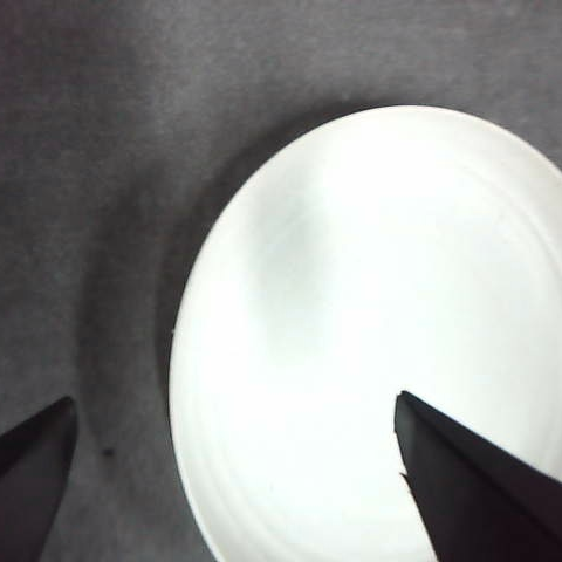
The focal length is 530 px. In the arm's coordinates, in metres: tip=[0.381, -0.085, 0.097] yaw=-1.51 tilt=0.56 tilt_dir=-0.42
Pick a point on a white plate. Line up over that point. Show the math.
White plate: at (410, 251)
Where the gripper would land: (194, 393)
Offset right in the picture: about 0.096 m
Offset up in the picture: about 0.055 m
Picture right, in the arm's axes = (cos(yaw), sin(yaw)) = (cos(-1.51), sin(-1.51)) = (0.061, -0.998)
Picture up, in the arm's axes = (-sin(yaw), cos(yaw)) = (0.998, 0.061)
Move = offset right * picture right + offset up * picture up = 0.096 * (0.061, -0.998) + 0.055 * (0.998, 0.061) = (0.061, -0.092) m
New position = tip + move = (0.381, -0.085) + (0.061, -0.092) = (0.442, -0.177) m
Distance to move = sqrt(0.061^2 + (-0.092)^2) = 0.110 m
Lined up already (within 0.02 m)? 0.110 >= 0.02, so no
